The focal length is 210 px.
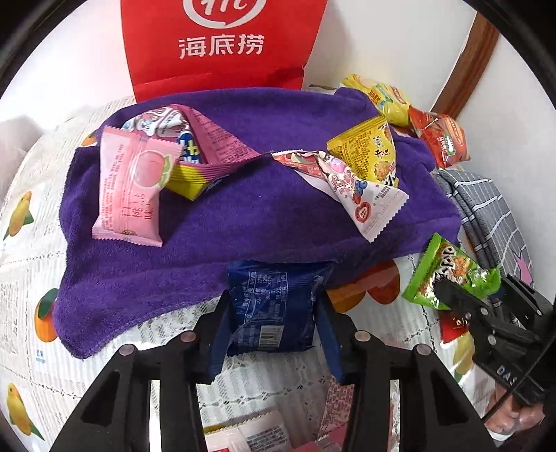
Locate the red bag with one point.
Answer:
[222, 45]

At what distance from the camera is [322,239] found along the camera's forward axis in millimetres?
156

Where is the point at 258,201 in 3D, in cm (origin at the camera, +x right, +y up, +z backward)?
(-1.2, 3.1, -16.2)

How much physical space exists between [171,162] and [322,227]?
11.6cm

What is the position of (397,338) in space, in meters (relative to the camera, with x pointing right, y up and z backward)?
(0.096, -0.075, -0.132)

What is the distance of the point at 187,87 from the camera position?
19.2cm

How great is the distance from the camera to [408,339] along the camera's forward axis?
133 mm

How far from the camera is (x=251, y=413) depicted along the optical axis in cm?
9.8

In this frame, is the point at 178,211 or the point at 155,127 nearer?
the point at 155,127

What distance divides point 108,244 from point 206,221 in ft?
0.244

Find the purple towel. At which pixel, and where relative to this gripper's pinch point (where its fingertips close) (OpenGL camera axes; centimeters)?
(243,223), offset (-2.2, 4.8, -2.1)

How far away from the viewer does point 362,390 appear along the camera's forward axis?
0.049 m

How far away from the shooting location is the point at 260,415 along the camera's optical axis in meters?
0.098

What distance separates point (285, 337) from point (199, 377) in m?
0.058

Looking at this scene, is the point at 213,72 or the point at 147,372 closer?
the point at 147,372

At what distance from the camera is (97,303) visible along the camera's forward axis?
0.275ft

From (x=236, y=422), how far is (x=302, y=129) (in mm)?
274

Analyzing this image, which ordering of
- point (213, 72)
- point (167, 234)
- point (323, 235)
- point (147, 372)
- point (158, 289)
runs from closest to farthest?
1. point (147, 372)
2. point (158, 289)
3. point (167, 234)
4. point (323, 235)
5. point (213, 72)

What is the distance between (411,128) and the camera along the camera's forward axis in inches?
11.76
